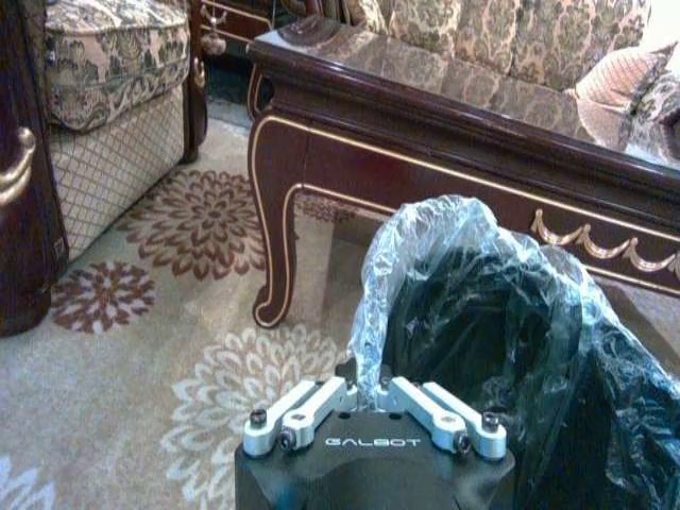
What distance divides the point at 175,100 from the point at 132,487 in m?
0.939

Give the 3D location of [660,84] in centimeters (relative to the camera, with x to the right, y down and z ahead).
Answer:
(162.5, -66.4, 176.3)

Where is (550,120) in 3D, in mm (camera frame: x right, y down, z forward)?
(442, -219, 733)

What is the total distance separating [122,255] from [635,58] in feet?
8.248

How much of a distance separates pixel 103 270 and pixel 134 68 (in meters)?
0.392

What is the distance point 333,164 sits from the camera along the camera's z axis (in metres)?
0.713

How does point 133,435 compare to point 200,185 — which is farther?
point 200,185

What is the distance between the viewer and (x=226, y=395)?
0.725 m

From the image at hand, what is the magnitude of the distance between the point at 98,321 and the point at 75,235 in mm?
175

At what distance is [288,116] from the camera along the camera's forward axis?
26.88 inches

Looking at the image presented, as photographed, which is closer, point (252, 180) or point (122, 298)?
point (252, 180)

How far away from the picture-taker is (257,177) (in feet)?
2.390

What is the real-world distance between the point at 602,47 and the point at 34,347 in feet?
9.318

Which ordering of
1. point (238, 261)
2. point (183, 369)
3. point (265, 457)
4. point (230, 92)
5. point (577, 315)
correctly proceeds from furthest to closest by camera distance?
point (230, 92)
point (238, 261)
point (183, 369)
point (577, 315)
point (265, 457)

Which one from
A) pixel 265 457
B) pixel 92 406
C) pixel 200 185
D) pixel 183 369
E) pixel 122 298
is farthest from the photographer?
pixel 200 185

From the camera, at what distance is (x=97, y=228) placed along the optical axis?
0.892m

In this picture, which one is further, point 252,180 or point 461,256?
point 252,180

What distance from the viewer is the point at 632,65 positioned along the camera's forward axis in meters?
1.861

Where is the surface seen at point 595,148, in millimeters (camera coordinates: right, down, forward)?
(483, -157, 657)

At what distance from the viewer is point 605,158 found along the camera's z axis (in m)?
0.656

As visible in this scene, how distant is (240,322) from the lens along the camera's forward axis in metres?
0.878

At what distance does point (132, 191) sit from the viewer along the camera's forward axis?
101.9 centimetres

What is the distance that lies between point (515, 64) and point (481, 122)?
6.035ft
